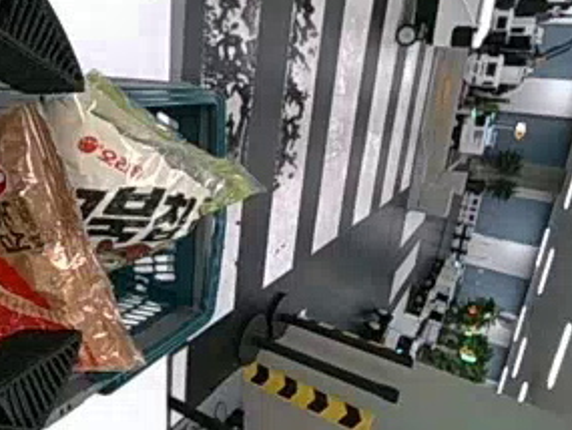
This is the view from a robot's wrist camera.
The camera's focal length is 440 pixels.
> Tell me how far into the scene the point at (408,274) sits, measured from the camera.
8.19 metres.
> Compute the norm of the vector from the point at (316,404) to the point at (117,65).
2.41 metres.
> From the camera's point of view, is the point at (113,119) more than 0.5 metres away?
No.
